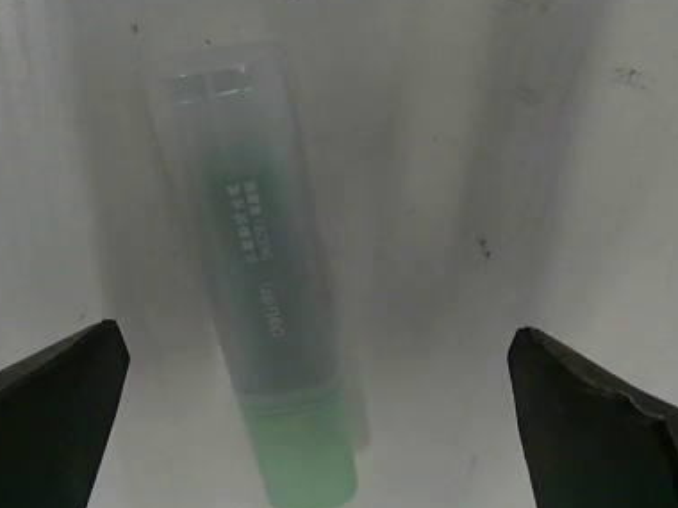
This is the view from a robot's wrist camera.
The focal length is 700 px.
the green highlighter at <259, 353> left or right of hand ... left
